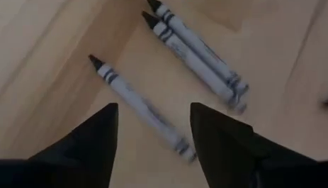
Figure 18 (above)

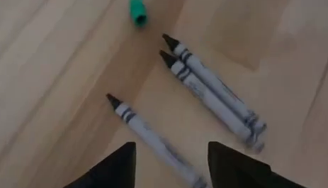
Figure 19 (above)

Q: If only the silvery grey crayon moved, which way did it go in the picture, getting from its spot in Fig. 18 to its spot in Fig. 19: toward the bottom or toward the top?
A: toward the bottom
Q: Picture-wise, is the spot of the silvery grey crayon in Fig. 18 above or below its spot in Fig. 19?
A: above
